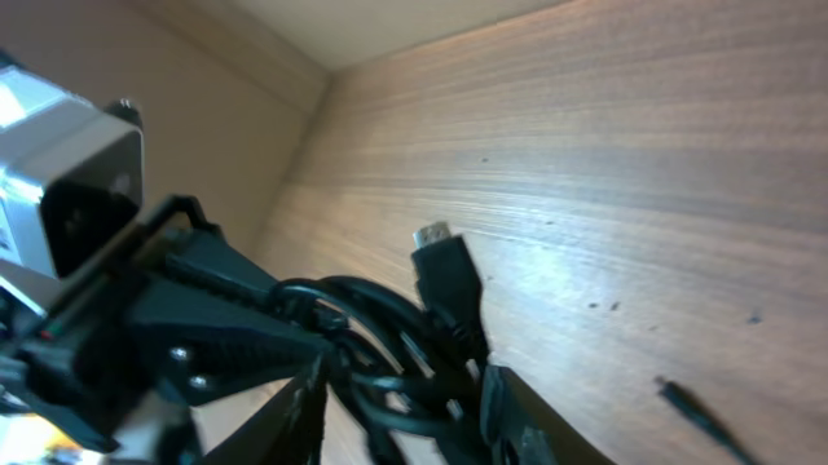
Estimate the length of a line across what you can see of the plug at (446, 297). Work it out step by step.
Real span ≈ 1.9 cm
Endpoints: (426, 306), (481, 284)
Span in pixels = √((481 − 426)² + (306 − 284)²) = 59 px
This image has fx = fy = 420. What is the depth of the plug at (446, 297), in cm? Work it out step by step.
Depth = focal length × real span ÷ span in pixels = 420 × 1.9 ÷ 59 = 13.5 cm
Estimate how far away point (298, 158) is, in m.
0.935
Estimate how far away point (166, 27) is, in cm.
80.0
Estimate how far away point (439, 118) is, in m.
0.574
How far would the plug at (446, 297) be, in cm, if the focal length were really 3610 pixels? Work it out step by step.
Depth = focal length × real span ÷ span in pixels = 3610 × 1.9 ÷ 59 = 116.3 cm
